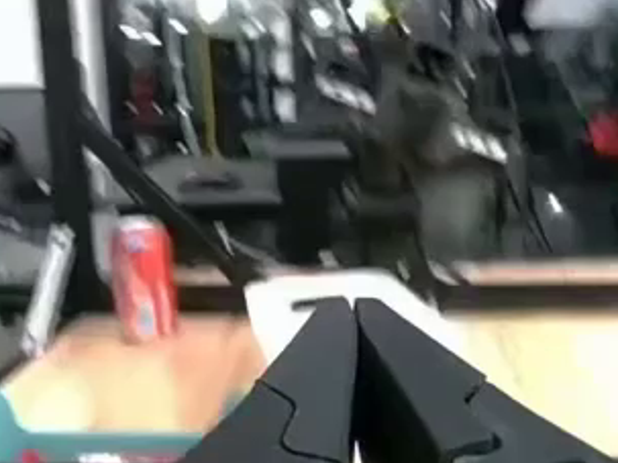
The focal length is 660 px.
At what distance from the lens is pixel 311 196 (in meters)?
1.205

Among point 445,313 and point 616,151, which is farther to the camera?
point 616,151

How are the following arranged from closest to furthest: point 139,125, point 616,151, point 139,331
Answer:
point 139,331 → point 616,151 → point 139,125

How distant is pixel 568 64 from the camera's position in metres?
3.470

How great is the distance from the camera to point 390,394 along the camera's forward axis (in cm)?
7.7

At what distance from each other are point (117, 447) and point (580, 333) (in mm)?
493

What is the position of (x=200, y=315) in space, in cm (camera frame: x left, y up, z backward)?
(12.9, -9.9, -78.8)

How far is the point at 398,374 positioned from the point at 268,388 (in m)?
0.016

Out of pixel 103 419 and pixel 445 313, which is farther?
pixel 445 313

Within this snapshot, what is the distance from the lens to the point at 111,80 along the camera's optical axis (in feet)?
12.198

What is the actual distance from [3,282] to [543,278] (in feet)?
2.302

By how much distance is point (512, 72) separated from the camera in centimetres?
352.9

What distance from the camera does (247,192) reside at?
1221mm

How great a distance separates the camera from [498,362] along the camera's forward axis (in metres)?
0.637

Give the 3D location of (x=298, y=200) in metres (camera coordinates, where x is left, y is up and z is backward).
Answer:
(0.019, 0.057, -1.212)

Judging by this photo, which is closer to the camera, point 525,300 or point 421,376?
point 421,376

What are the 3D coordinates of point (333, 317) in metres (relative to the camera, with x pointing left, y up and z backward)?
(-0.004, -0.012, -0.098)

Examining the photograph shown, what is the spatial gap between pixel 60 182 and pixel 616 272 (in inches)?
27.77

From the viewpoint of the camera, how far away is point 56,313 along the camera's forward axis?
73.8 cm

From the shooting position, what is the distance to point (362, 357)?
0.086 m

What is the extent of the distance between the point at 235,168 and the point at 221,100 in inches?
90.31

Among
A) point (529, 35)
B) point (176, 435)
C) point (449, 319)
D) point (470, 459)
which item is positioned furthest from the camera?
point (529, 35)

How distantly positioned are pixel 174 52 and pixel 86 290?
3099mm
